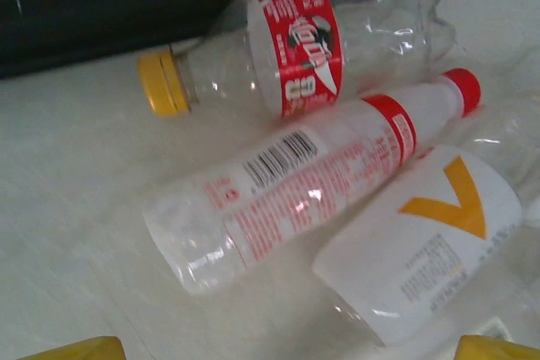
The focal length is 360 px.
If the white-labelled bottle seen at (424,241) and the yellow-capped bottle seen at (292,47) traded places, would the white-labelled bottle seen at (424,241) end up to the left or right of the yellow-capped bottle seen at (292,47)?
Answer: left
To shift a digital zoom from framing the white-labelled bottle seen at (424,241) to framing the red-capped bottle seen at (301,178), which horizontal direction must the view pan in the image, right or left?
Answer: left
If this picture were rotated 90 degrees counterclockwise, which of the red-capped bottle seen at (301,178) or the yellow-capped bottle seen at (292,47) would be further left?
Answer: the yellow-capped bottle
